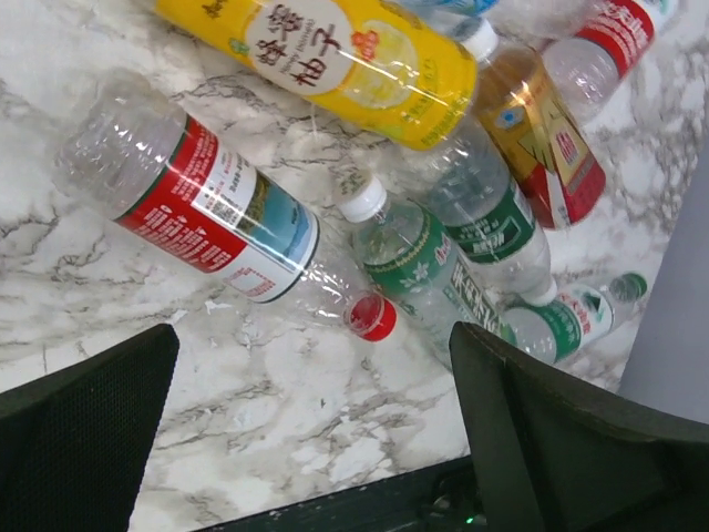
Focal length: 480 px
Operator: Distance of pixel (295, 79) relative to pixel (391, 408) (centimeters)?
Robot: 30 centimeters.
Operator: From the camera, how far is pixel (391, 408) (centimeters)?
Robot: 43 centimeters.
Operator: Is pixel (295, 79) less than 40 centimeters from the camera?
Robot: Yes.
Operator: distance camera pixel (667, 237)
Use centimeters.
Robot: 65 centimeters.
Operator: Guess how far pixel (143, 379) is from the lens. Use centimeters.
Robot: 12 centimeters.
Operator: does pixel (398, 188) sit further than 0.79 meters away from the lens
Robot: No.
